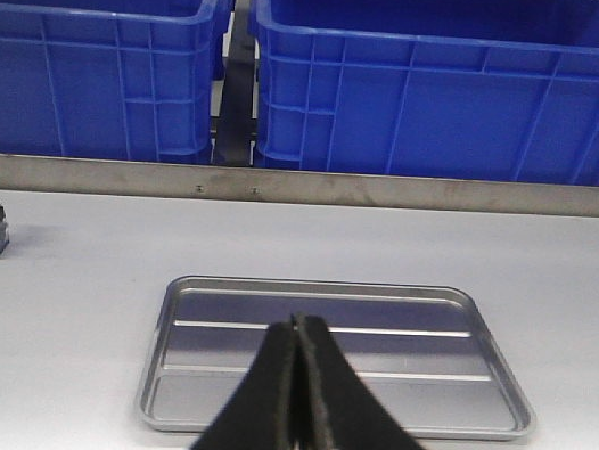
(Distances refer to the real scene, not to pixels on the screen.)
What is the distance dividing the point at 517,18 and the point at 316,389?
84.8 centimetres

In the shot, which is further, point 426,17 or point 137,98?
point 426,17

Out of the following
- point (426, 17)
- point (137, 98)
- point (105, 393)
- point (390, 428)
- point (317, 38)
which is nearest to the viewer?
point (390, 428)

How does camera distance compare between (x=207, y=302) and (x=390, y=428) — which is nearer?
(x=390, y=428)

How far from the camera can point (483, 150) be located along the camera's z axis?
0.586 meters

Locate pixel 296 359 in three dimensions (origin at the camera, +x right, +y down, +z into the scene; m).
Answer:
(-0.001, 0.023, 0.096)

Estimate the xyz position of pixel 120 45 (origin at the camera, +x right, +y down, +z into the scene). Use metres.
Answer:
(-0.161, -0.162, 0.499)

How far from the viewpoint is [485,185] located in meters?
0.600

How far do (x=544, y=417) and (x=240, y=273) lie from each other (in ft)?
0.800

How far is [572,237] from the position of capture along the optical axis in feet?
1.900

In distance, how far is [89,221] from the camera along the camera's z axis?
522mm

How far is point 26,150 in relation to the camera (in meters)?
0.564

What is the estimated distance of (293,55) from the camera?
512 millimetres

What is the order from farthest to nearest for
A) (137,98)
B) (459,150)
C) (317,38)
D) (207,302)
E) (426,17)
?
(426,17), (459,150), (137,98), (317,38), (207,302)

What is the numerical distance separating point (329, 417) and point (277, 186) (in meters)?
0.514

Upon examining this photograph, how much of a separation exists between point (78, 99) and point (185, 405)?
33.1 centimetres

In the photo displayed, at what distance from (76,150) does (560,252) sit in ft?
1.604

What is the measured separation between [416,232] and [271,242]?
0.147 m

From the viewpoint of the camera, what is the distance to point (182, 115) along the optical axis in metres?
0.548

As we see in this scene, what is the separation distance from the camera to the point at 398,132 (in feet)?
1.862

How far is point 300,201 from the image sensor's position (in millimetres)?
597

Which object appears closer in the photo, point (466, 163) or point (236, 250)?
point (236, 250)

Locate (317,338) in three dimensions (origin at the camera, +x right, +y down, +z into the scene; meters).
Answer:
(0.003, 0.021, 0.103)
